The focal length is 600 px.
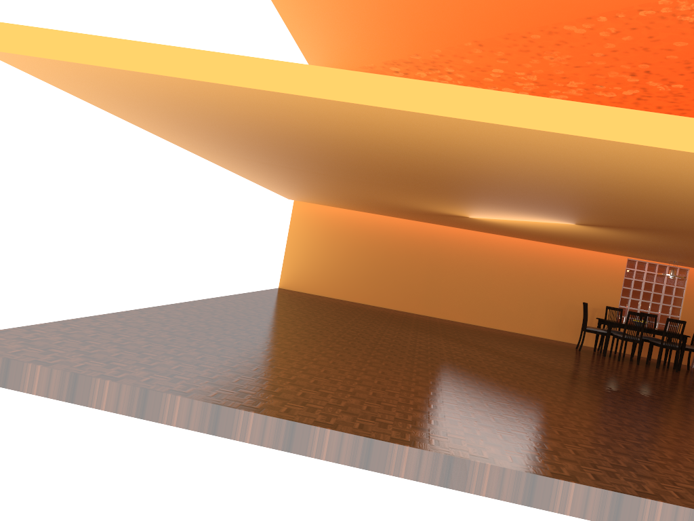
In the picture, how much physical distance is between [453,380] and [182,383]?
2554mm

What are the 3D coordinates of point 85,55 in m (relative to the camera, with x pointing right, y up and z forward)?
(-1.47, 1.15, 3.37)

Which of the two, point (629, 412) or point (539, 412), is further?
point (629, 412)

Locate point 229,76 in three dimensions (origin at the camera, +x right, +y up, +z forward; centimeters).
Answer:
(-64, 99, 326)

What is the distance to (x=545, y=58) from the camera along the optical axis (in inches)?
343

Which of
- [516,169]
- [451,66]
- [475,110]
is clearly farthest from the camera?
[451,66]

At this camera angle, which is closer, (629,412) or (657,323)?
(629,412)

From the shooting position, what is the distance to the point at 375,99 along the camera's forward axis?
315 centimetres

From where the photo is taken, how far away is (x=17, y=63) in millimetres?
3667

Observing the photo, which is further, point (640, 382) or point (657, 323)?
point (657, 323)

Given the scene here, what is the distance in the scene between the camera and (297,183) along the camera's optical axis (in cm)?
799

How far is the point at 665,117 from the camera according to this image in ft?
9.73

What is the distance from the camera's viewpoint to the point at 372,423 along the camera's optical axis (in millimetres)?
3424

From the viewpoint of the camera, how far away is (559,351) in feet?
30.6

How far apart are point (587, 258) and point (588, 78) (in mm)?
3407

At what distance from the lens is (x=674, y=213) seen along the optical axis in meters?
4.91

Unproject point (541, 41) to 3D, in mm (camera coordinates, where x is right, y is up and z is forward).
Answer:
(2620, 2959, 8111)

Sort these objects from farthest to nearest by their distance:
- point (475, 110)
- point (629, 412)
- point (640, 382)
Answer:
point (640, 382), point (629, 412), point (475, 110)

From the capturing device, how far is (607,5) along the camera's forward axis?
6801 mm

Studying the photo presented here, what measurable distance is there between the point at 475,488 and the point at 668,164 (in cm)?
203

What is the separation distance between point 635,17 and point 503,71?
2740 millimetres

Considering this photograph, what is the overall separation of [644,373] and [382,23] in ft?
20.0

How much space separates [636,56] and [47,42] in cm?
742
